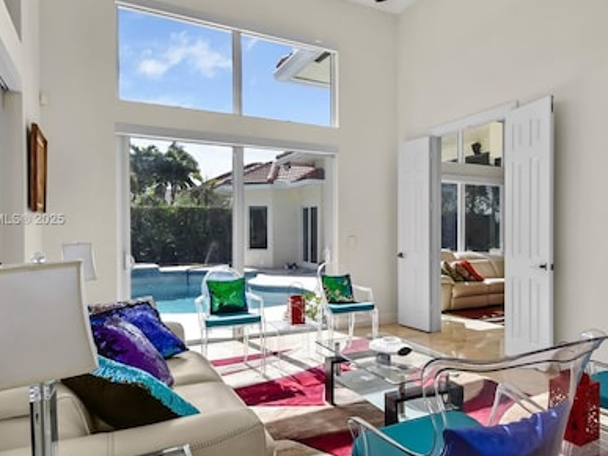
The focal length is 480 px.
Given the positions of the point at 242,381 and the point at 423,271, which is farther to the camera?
the point at 423,271

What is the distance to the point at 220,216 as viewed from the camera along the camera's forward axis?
5.44m

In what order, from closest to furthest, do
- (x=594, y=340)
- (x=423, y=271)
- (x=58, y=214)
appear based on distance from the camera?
(x=594, y=340) < (x=58, y=214) < (x=423, y=271)

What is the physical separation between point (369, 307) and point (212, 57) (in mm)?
3164

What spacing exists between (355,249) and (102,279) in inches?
109

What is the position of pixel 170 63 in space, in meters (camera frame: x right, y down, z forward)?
(-1.35, -1.70, 5.19)

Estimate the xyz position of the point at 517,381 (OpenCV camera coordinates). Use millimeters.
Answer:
(637, 456, 1367)

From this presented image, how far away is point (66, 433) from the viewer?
160cm

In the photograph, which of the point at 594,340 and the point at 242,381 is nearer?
the point at 594,340

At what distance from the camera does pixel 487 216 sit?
8.38m

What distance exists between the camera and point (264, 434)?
1644 mm

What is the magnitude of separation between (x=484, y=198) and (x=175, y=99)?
565cm

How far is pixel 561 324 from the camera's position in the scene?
12.9ft

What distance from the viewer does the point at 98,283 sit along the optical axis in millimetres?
4876

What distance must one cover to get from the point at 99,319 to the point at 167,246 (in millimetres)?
2766

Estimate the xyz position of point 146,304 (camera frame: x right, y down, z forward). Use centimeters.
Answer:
(-95, 47, 316)

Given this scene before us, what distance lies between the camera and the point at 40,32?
4583 millimetres

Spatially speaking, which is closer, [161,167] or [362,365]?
[362,365]

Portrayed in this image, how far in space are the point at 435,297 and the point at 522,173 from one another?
1.92 meters

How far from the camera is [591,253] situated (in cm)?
364

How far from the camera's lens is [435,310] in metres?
5.47

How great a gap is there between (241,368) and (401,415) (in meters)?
2.05

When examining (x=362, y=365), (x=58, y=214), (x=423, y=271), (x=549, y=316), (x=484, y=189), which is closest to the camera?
(x=362, y=365)
